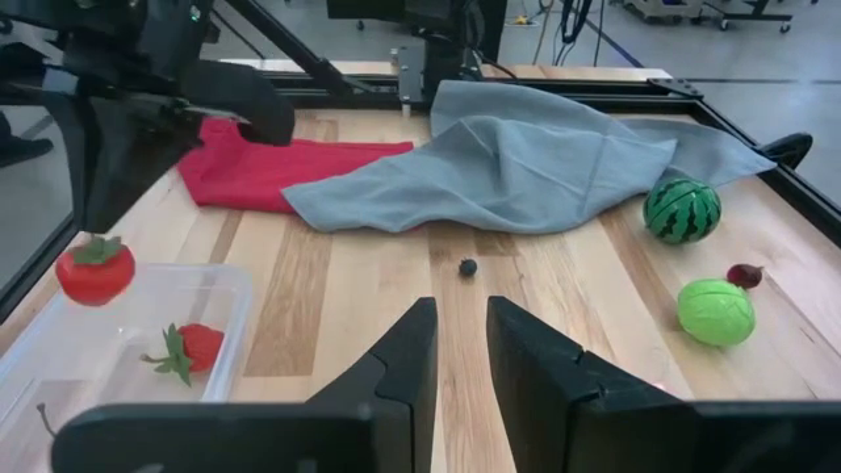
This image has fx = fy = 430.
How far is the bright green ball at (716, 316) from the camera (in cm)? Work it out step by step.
Real size ≈ 4.7 cm
Opposite edges: (716, 280), (716, 344)
Size in the image = 344 − 280 = 64 px
Distance from the camera = focal length × real size / size in the image = 430 × 4.7 / 64 = 31.6 cm
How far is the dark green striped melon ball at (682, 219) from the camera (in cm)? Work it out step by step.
Real size ≈ 5.7 cm
Opposite edges: (682, 179), (682, 242)
Size in the image = 242 − 179 = 63 px
Distance from the camera = focal length × real size / size in the image = 430 × 5.7 / 63 = 38.9 cm
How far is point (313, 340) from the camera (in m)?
0.31
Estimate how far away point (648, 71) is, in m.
0.70
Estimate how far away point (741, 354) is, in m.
0.32
